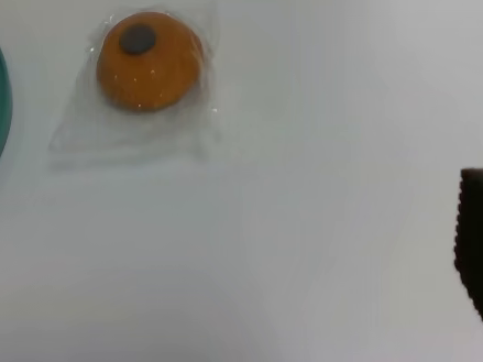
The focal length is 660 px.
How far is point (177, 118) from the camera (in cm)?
42.8
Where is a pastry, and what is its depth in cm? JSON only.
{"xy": [149, 65], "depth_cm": 41.5}
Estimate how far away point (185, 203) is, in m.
0.393
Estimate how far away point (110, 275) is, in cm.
37.4
